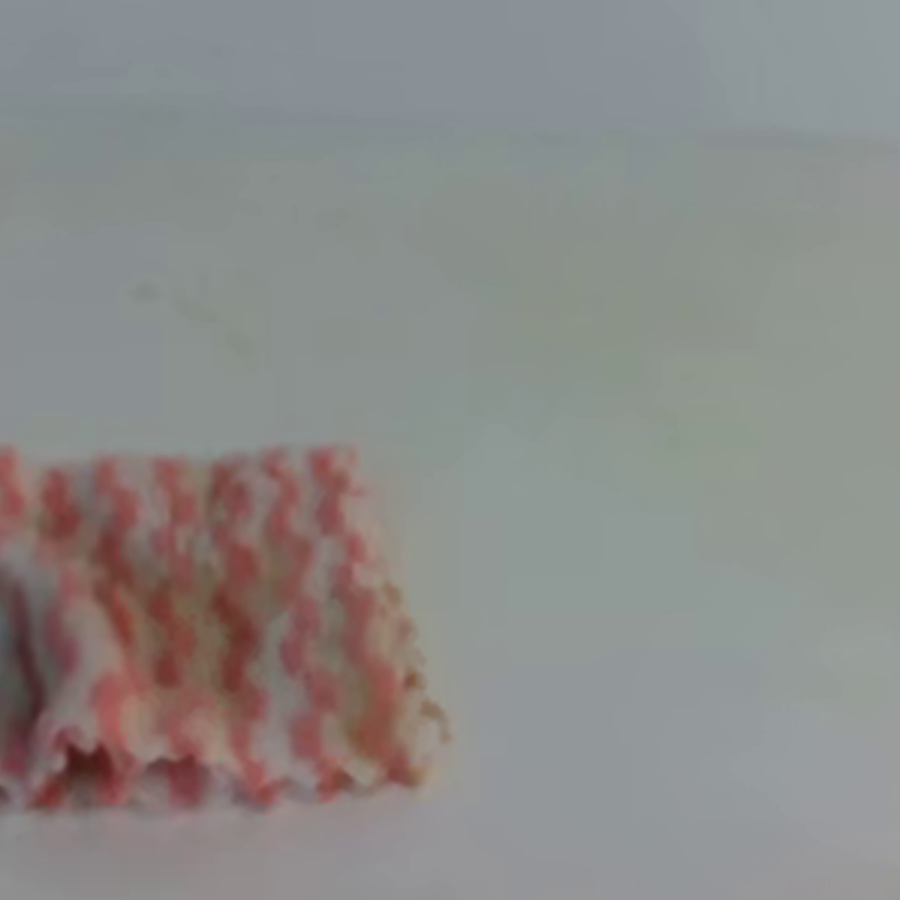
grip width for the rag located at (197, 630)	8.8 cm
